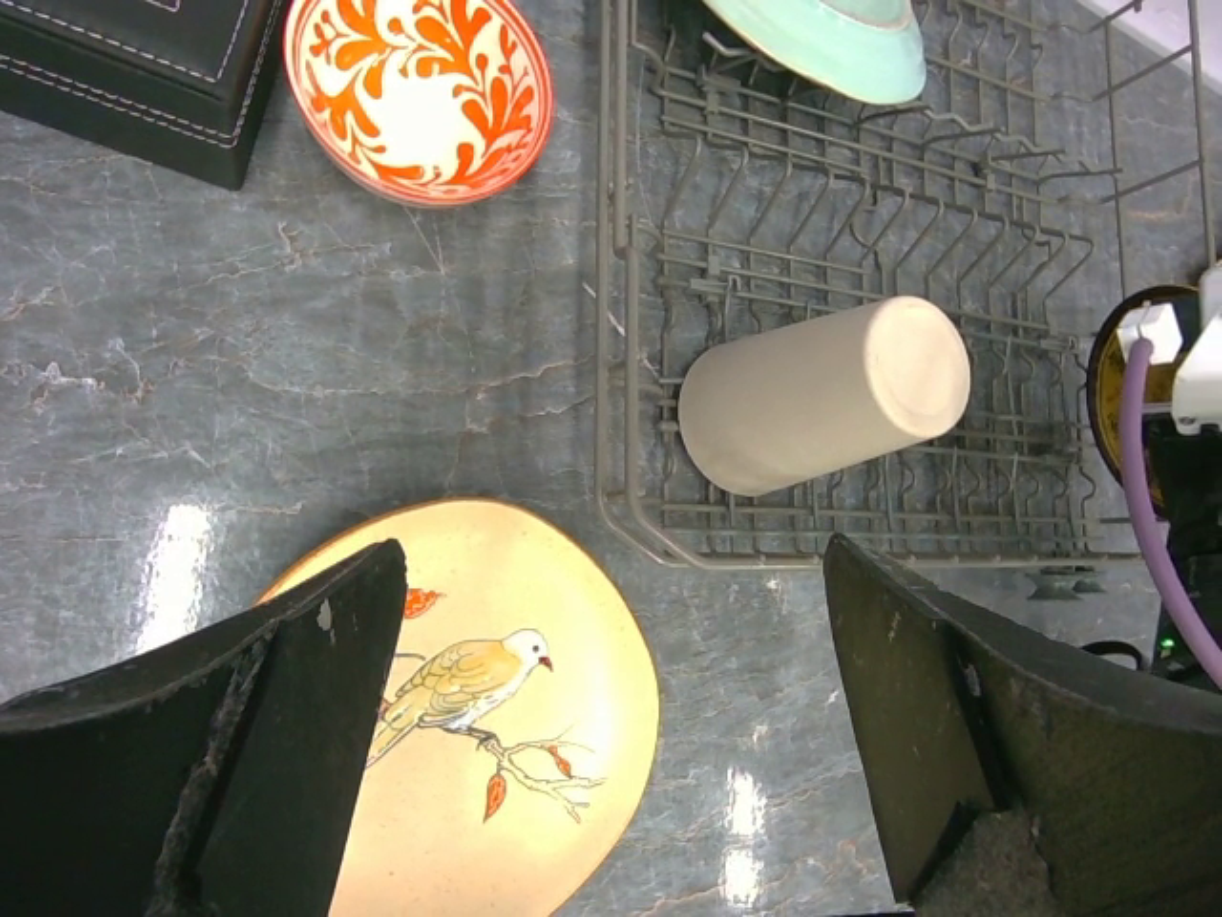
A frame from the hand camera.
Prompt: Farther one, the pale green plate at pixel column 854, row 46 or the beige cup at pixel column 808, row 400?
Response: The pale green plate.

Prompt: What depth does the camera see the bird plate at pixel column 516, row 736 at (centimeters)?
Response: 35.9 centimeters.

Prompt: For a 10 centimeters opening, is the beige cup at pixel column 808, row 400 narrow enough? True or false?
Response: True.

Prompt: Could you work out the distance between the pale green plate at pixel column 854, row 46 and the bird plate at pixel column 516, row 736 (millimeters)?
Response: 394 millimeters.

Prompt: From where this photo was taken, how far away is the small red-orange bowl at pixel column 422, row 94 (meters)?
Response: 0.365 meters.

